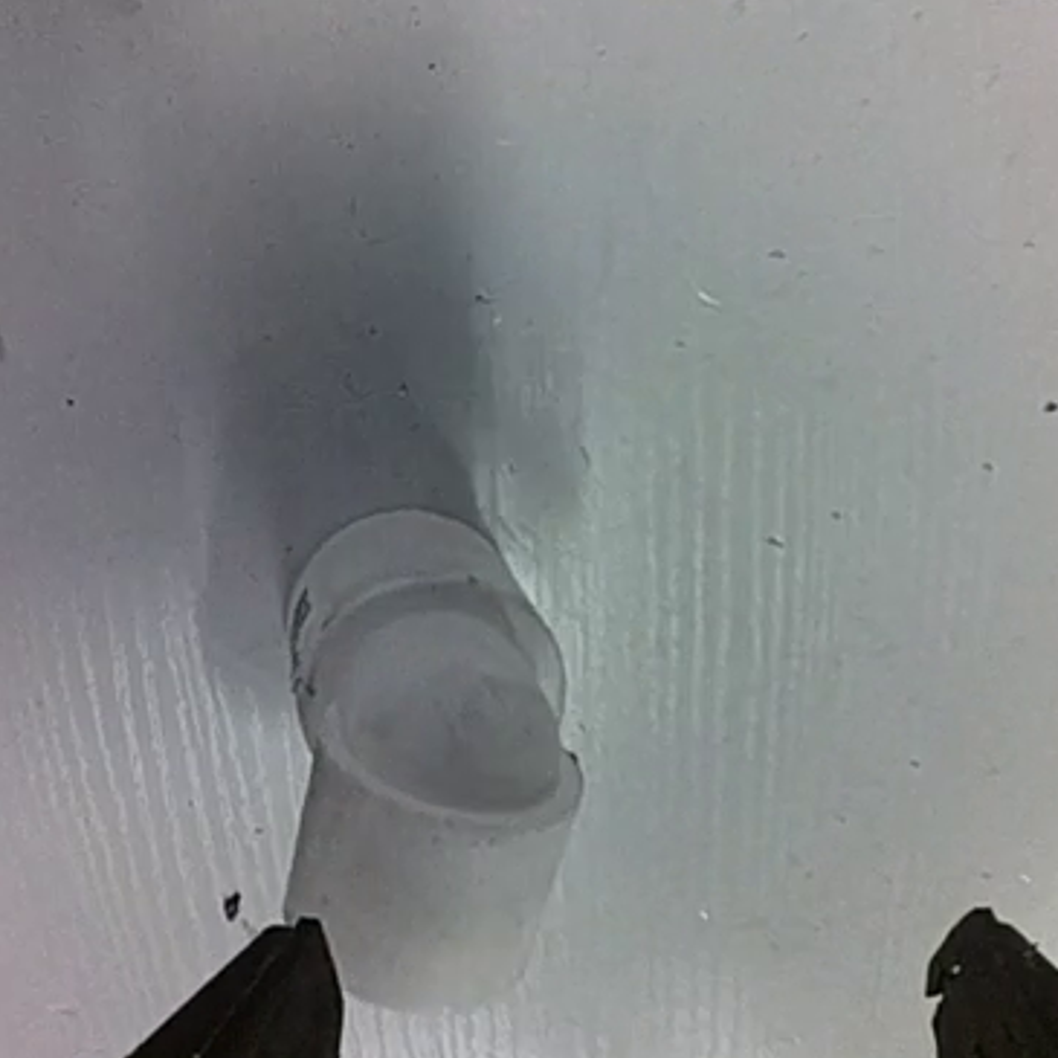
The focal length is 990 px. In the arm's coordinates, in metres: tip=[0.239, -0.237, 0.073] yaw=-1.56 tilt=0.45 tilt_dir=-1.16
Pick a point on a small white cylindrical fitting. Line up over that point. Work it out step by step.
Small white cylindrical fitting: at (447, 784)
Spot straight below the gripper: (577, 855)
Gap right in the picture ≈ -0.014 m
Gap up in the picture ≈ 0.012 m
Picture right, in the arm's axes = (cos(yaw), sin(yaw)) = (cos(-1.56), sin(-1.56)) = (0.011, -1.000)
Picture up, in the arm's axes = (-sin(yaw), cos(yaw)) = (1.000, 0.011)
Move = gap right × picture right + gap up × picture up = -0.014 × (0.011, -1.000) + 0.012 × (1.000, 0.011) = (0.012, 0.014) m
Target = tip + move = (0.239, -0.237) + (0.012, 0.014) = (0.251, -0.223) m
Length of the move = √(0.012² + 0.014²) = 0.018 m
Already lined up (within 0.02 m)? 0.018 < 0.02, so yes
